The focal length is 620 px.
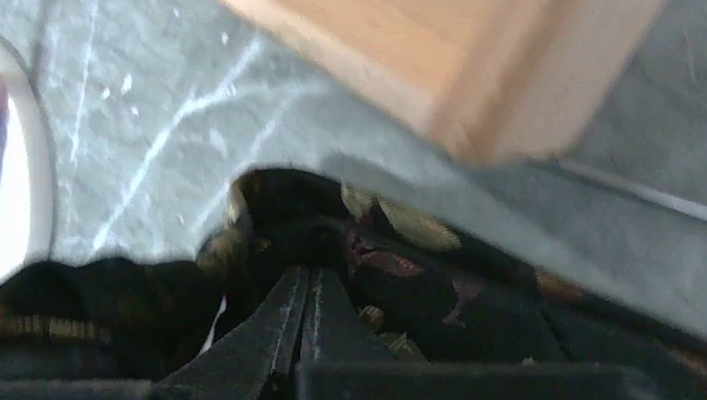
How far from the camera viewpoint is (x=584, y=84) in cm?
9.9

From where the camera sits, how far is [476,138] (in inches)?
3.13

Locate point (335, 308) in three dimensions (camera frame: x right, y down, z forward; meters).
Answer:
(-0.003, 0.020, 0.111)

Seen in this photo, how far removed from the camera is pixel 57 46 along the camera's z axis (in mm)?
226

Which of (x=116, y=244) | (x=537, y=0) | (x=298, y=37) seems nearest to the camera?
(x=537, y=0)

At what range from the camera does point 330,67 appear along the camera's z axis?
0.296 ft

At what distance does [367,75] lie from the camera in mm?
87

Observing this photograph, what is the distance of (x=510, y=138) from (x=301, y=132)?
0.082 metres

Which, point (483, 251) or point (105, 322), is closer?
point (105, 322)

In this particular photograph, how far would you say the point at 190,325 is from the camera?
10.2 centimetres

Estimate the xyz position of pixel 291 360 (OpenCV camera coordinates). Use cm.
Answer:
(-0.9, 2.3, 8.8)

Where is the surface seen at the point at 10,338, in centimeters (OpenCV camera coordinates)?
(-4.7, 1.9, 8.2)

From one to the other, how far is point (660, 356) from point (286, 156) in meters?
0.098

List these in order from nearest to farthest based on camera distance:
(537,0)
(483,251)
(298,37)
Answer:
(537,0) < (298,37) < (483,251)

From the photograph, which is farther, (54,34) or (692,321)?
(54,34)

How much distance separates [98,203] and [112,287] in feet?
0.460

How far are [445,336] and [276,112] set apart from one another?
0.245 ft

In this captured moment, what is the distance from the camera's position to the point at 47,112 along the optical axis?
235 mm

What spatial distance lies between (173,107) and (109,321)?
4.36 inches

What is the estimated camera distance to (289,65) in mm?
159

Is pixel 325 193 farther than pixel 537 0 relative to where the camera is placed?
Yes

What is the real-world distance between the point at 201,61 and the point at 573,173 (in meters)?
0.111

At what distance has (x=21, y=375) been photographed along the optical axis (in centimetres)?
7.9
